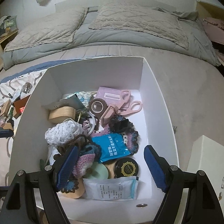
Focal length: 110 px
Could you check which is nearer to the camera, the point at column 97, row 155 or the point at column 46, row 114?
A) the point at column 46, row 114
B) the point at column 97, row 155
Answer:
B) the point at column 97, row 155
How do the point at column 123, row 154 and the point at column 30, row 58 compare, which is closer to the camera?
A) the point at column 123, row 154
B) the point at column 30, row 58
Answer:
A) the point at column 123, row 154
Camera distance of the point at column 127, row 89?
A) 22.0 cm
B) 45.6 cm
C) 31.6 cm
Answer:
C) 31.6 cm
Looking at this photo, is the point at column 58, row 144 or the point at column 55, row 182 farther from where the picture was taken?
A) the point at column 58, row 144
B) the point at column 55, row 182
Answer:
A) the point at column 58, row 144
